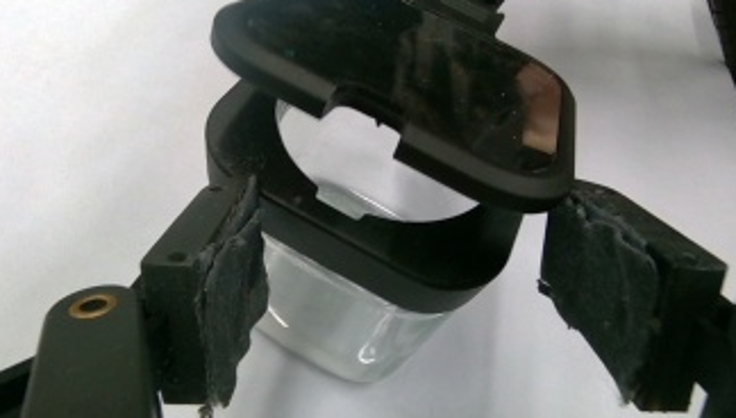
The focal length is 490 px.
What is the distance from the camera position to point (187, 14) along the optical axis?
0.25m

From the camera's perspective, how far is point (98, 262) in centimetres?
16.8

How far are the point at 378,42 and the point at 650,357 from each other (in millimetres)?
90

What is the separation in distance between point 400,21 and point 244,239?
0.08 m

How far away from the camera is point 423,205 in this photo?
21.3 centimetres

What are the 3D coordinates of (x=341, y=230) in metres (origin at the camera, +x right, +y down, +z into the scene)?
(-0.006, 0.005, 0.110)

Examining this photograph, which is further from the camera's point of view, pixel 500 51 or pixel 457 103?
pixel 500 51

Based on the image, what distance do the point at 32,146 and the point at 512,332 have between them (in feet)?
0.65

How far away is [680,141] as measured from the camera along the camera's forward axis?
0.913 ft

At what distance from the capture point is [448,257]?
0.11 meters

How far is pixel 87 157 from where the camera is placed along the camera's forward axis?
18.9 centimetres

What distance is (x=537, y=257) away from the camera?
21.1 centimetres

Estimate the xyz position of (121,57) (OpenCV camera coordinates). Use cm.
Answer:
(-11.3, -6.9, 22.1)

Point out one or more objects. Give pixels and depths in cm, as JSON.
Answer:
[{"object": "container", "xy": [350, 323], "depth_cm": 15.7}, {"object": "lid", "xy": [407, 71], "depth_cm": 11.8}]

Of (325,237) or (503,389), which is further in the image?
(503,389)

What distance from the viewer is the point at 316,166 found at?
21.2 cm

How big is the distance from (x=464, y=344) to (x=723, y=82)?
0.27 metres

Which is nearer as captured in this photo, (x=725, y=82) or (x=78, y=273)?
(x=78, y=273)
